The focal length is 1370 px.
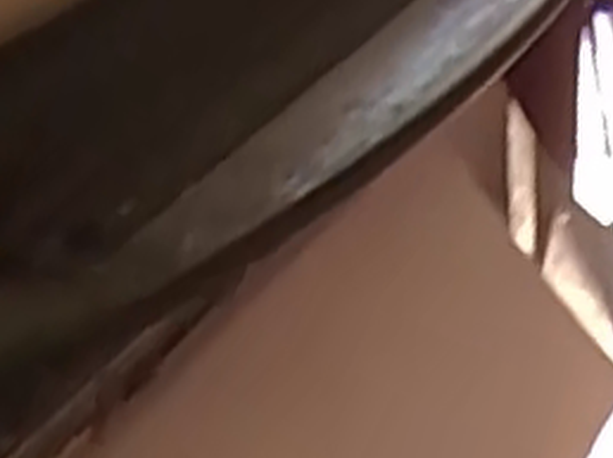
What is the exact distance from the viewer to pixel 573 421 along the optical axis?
0.549 meters

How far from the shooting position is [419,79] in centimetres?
40.9

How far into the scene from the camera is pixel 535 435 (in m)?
0.543

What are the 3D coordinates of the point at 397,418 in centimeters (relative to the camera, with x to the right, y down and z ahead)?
(3.5, 7.2, 52.6)

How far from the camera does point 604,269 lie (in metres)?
0.725

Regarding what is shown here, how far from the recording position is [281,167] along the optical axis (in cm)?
36.9

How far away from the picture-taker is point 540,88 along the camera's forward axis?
0.759 meters

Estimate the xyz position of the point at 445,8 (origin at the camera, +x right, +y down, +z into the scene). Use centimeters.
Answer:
(4.6, -7.4, 45.1)

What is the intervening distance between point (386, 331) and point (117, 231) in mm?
186

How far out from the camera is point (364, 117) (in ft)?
1.278

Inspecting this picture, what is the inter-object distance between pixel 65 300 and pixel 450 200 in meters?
0.223

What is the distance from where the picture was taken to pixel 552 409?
1.794 ft

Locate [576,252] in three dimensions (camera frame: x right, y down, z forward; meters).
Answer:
(0.144, 0.013, 0.722)

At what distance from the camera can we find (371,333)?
51.8cm

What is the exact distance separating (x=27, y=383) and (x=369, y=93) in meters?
0.137

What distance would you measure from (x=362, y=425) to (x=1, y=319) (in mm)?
224

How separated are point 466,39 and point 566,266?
30.9cm
